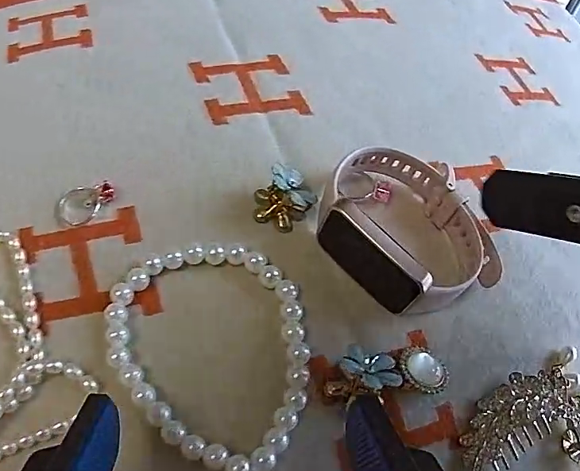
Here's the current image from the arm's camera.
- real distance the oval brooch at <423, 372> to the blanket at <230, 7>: 21.4 cm
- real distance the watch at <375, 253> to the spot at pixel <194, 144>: 8.7 cm
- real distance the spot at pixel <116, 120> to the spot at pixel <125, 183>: 3.5 cm
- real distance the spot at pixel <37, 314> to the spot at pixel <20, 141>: 8.2 cm
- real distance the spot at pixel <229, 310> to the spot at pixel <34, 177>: 9.6 cm
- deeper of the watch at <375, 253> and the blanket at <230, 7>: the blanket
